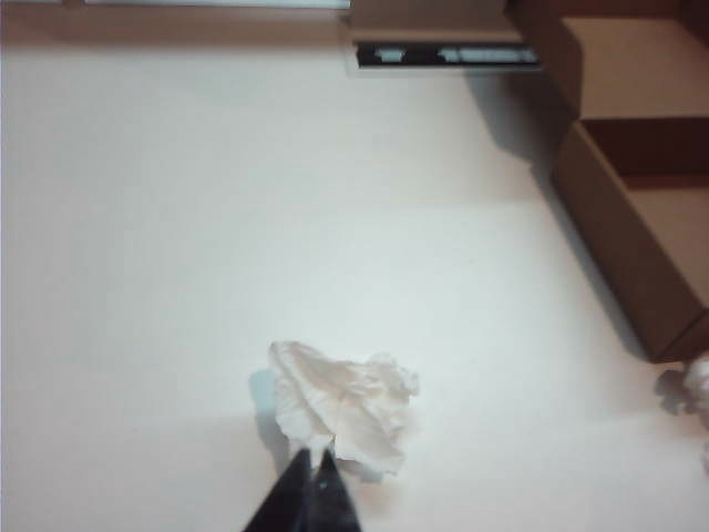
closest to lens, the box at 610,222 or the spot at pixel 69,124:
box at 610,222
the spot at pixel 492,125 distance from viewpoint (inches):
19.4
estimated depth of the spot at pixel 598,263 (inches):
15.0
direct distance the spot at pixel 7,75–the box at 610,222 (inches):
21.8
